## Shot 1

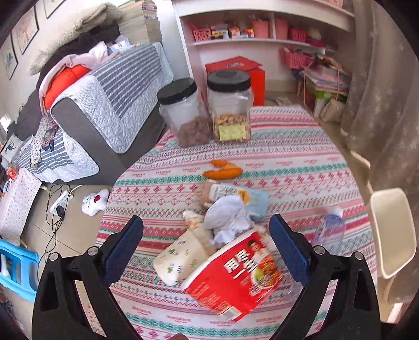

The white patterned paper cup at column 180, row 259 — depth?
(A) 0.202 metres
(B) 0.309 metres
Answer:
A
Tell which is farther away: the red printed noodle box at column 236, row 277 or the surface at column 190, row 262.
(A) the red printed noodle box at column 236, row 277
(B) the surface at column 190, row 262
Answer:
B
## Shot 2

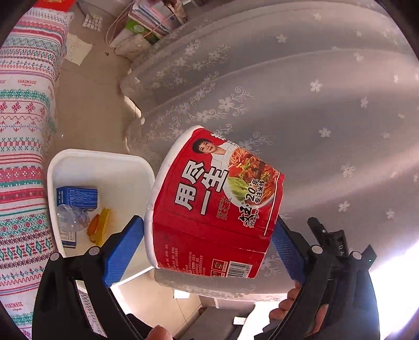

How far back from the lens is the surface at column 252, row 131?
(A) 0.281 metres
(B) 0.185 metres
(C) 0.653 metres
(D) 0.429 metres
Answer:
D
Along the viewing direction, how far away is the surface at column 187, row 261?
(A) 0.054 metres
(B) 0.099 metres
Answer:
B
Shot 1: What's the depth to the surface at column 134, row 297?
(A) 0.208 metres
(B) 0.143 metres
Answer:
A
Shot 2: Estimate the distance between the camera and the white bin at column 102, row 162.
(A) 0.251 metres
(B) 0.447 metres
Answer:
A
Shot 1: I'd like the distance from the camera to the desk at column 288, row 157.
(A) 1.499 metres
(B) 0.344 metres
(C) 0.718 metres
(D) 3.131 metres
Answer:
B
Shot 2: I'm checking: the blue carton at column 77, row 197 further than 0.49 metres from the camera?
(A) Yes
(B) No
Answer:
B
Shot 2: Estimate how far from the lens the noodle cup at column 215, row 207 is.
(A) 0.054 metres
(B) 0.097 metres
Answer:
B
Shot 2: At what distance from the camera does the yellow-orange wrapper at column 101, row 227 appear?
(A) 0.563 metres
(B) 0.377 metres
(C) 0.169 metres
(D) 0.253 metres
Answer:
B
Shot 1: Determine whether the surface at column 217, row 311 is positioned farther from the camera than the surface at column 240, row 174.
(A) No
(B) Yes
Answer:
A
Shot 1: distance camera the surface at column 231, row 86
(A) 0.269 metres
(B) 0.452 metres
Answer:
A
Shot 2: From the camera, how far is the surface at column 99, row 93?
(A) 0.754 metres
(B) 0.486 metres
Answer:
B
